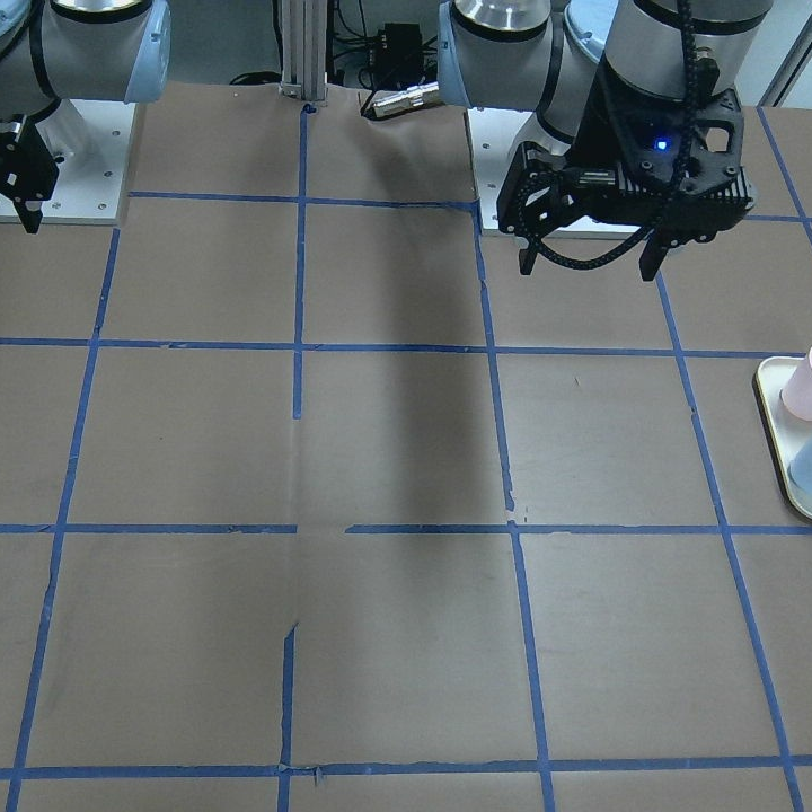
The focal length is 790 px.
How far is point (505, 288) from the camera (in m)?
1.034
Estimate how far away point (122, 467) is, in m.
0.879
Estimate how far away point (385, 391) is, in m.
0.943
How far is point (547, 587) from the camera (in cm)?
83.1
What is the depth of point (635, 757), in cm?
75.0
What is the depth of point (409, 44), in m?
2.243
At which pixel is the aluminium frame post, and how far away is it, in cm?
(302, 23), 108.9 cm
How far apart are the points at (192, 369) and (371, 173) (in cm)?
40.3
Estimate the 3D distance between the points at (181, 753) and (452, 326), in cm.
57.7
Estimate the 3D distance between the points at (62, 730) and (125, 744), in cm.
6.2
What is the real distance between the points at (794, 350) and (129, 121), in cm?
95.7
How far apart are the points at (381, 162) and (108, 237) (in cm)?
39.7
